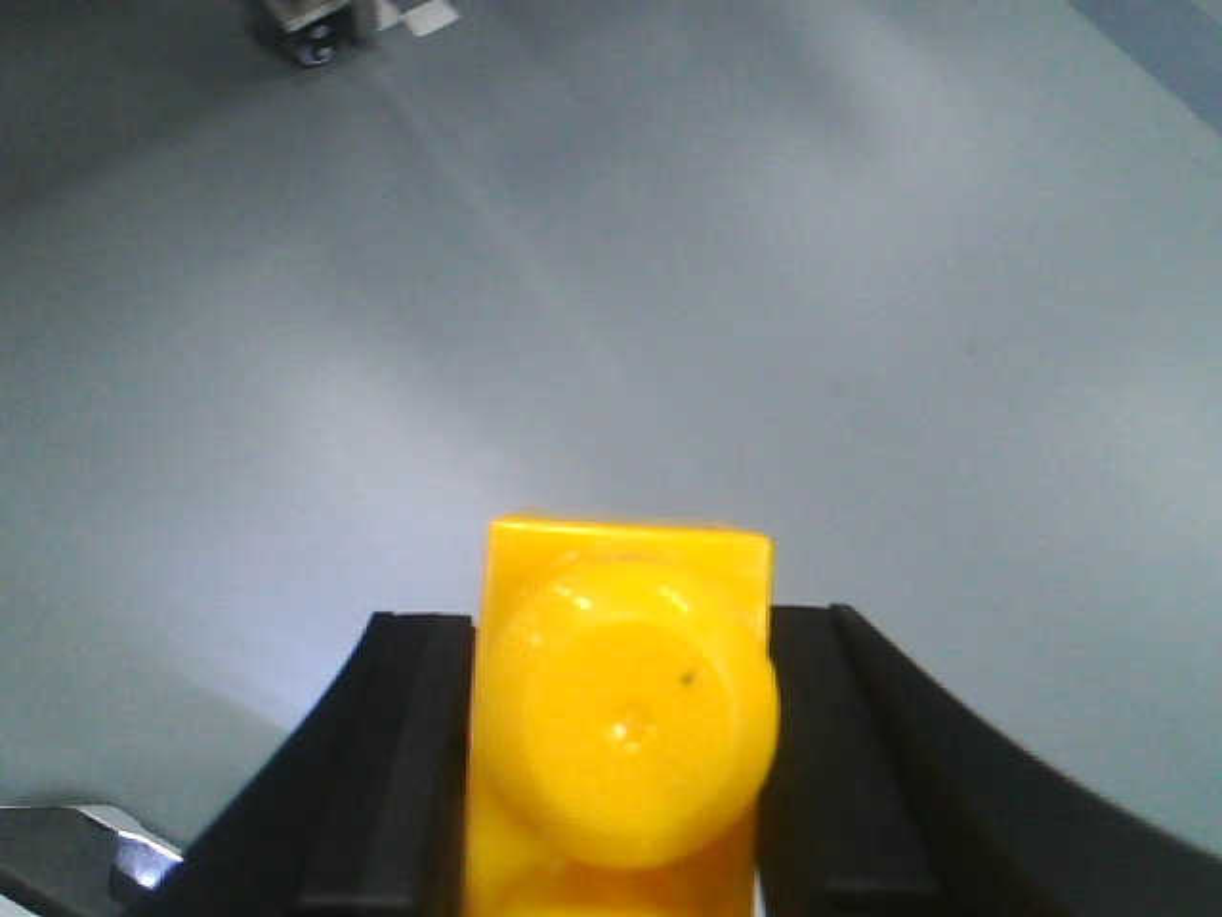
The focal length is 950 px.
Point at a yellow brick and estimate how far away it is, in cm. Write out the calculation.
Location: (621, 747)
Edges: (471, 715), (778, 728)
Size in pixels = sqrt((778 - 471)^2 + (728 - 715)^2) = 307 px
Actual size: about 3.5 cm
Depth = focal length * actual size / size in pixels = 950 * 3.5 / 307 = 10.8 cm
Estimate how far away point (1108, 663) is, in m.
1.186
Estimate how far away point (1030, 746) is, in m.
1.138
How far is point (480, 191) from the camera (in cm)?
131.9
